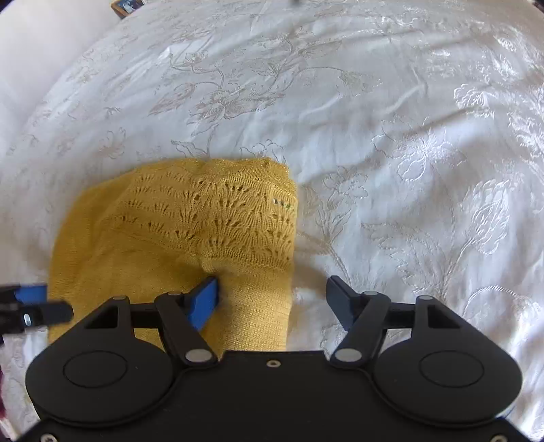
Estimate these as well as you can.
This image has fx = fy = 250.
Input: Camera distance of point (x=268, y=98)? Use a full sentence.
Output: The depth of point (x=268, y=98) is 21.5cm.
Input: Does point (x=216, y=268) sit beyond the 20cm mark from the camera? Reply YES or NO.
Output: NO.
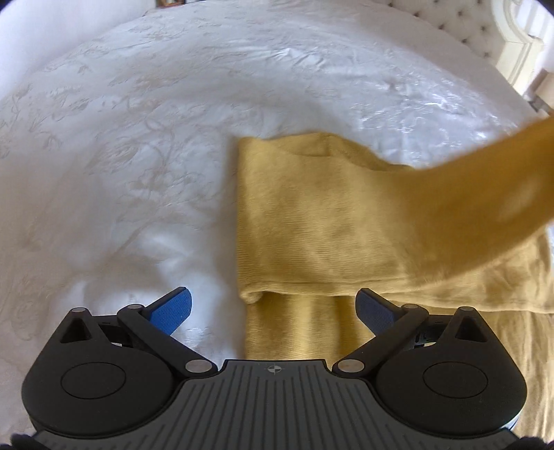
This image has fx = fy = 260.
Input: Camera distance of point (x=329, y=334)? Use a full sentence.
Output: The depth of point (x=329, y=334) is 14.7cm.
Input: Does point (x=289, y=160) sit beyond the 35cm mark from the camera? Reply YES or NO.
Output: NO.
